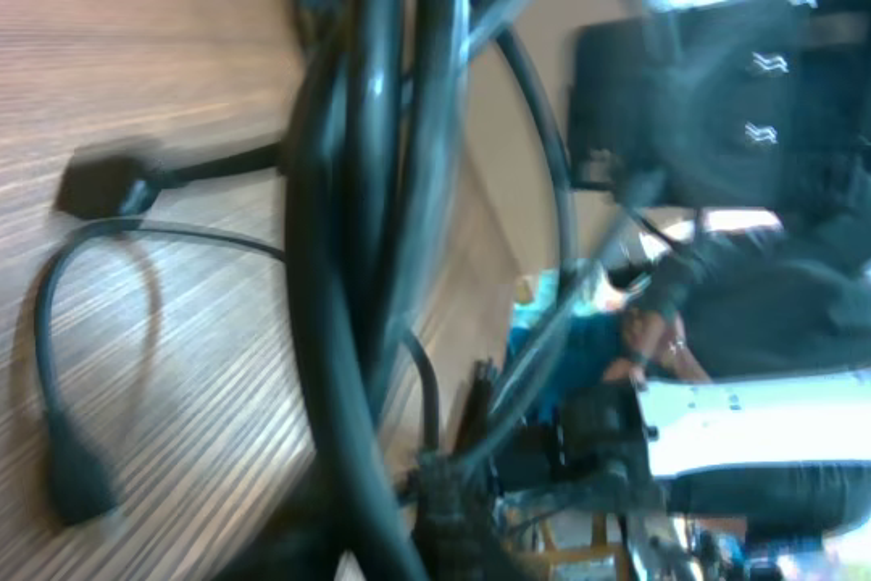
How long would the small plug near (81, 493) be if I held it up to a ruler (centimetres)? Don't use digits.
Four centimetres.
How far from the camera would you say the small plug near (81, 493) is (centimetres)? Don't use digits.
Twenty centimetres.
